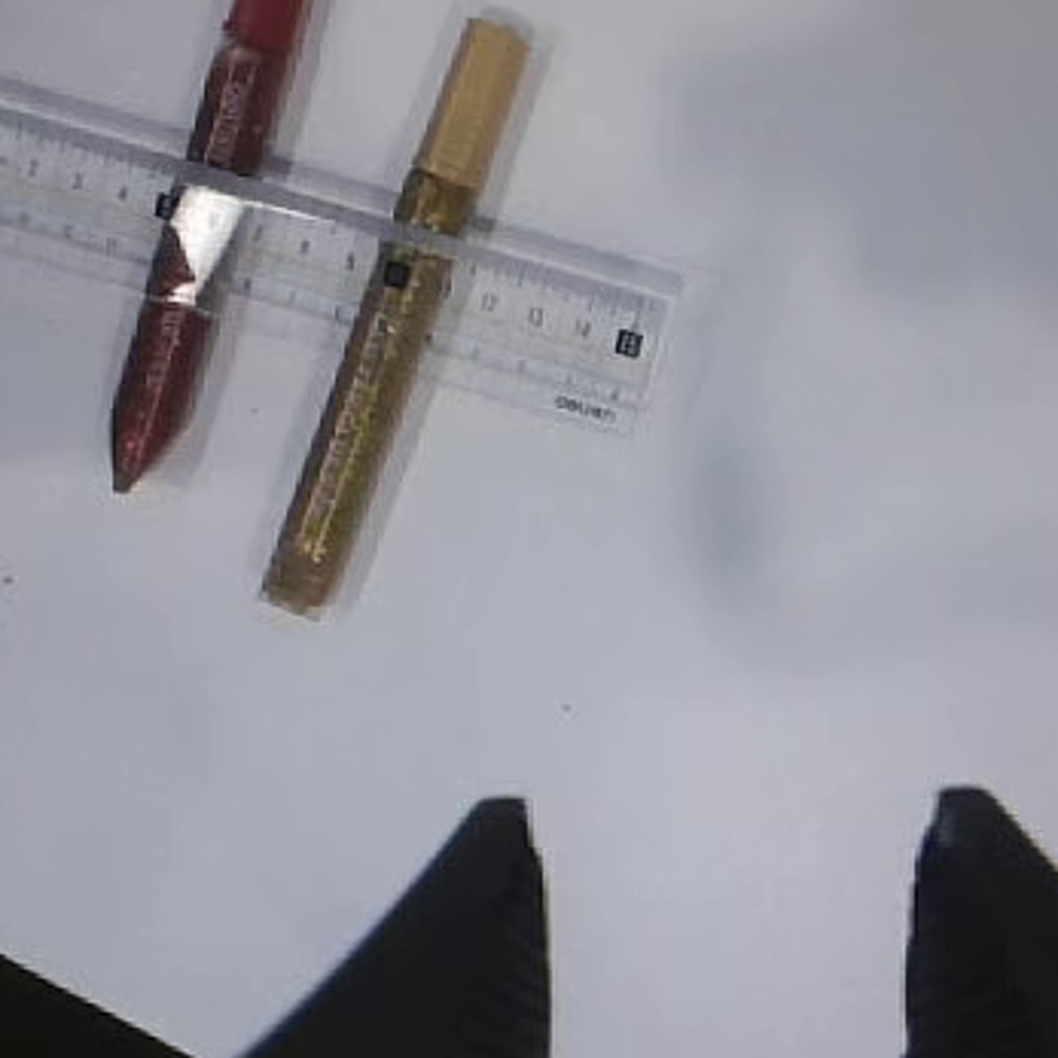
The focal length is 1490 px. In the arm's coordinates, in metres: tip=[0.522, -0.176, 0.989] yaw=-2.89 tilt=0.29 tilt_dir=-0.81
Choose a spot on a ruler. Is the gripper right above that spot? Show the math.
Ruler: pixel (303, 254)
Spot straight below the gripper: (832, 481)
Error right in the picture ~ -0.112 m
Error up in the picture ~ 0.046 m
Picture right, in the arm's axes = (cos(yaw), sin(yaw)) = (cos(-2.89), sin(-2.89)) = (-0.969, -0.249)
Picture up, in the arm's axes = (-sin(yaw), cos(yaw)) = (0.249, -0.969)
Move = error right * picture right + error up * picture up = -0.112 * (-0.969, -0.249) + 0.046 * (0.249, -0.969) = (0.120, -0.017) m
New position = tip + move = (0.522, -0.176) + (0.120, -0.017) = (0.642, -0.193) m
Distance to move = sqrt(0.120**2 + (-0.017)**2) = 0.121 m
Lined up (within 0.02 m)? 0.121 >= 0.02, so no
